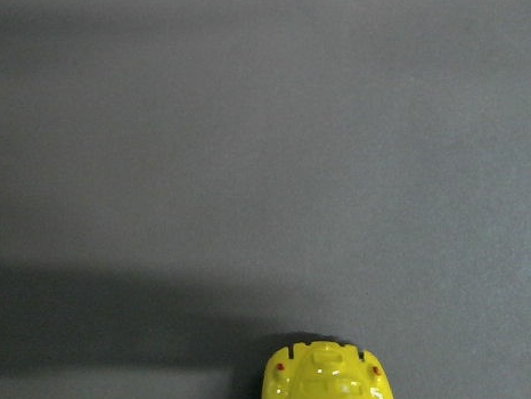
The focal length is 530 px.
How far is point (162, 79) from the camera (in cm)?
20.5
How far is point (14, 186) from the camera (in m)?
0.204
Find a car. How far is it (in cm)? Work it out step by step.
Location: (325, 387)
Endpoints: (262, 386), (389, 386)
Size in pixels = 389 − 262 = 127 px
Actual size ≈ 4.3 cm
Distance from the camera = focal length × actual size / size in pixels = 530 × 4.3 / 127 = 17.9 cm
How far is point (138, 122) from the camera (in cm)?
20.4
